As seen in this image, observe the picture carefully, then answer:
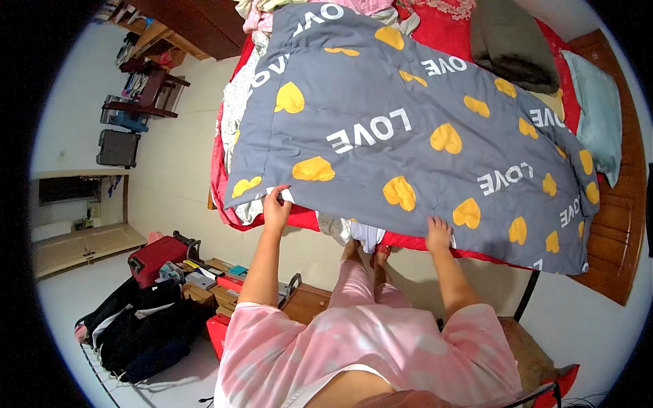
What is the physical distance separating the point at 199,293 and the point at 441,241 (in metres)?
1.323

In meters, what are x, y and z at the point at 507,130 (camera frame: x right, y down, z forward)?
(0.710, -0.354, 0.659)

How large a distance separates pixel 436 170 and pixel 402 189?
16.0 centimetres

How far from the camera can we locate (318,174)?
0.636 m

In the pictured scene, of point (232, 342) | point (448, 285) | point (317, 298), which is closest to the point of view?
point (232, 342)

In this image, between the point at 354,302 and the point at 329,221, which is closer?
the point at 354,302

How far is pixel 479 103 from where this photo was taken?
67.3cm

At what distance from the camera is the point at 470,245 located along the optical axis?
734mm

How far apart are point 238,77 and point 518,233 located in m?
1.488

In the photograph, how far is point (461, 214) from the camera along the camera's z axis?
0.731 m

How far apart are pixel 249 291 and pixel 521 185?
1.073 metres

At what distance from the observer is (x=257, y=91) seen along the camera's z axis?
65.2 cm

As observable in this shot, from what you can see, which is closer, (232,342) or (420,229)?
(232,342)

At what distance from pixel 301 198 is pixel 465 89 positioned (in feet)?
2.675

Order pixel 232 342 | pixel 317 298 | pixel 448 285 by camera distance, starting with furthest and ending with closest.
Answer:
pixel 317 298 > pixel 448 285 > pixel 232 342

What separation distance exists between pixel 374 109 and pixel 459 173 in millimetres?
411

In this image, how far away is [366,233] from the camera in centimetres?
79.6

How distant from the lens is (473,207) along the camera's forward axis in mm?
723

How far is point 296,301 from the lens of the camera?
116.6cm

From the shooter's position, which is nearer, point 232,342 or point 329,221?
point 232,342

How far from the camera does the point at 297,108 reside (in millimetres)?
639

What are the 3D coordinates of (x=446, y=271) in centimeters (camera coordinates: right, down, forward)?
(26.4, 16.0, 48.6)

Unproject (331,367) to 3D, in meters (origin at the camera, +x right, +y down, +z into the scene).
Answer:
(-0.020, 0.213, 0.225)
